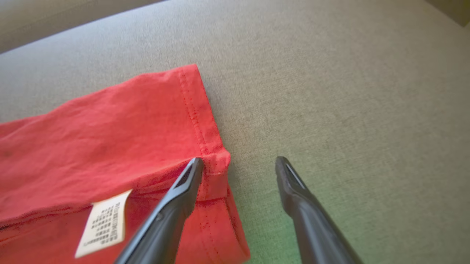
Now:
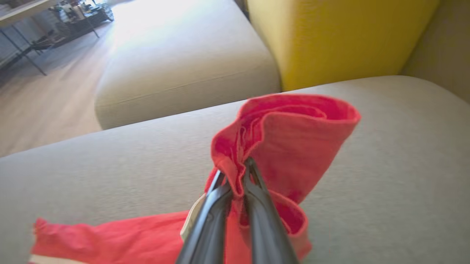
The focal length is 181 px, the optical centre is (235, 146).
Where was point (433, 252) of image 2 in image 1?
[354, 115]
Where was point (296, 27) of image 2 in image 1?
out of view
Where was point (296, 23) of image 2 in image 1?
out of view
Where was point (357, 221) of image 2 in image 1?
[266, 94]
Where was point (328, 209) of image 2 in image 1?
[233, 87]
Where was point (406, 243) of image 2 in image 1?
[321, 109]
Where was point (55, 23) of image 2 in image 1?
out of view
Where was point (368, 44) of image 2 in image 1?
out of view
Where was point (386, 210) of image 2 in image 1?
[301, 79]
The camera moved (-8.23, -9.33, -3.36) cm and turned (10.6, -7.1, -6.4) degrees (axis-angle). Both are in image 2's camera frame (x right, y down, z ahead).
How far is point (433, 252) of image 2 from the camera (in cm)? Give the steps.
In image 1: (354, 115)
Lens distortion: too large to triangulate
Estimated depth ≈ 16.8 cm
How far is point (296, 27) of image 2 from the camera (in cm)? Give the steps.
In image 1: out of view, so can't triangulate
Estimated depth ≈ 40.6 cm
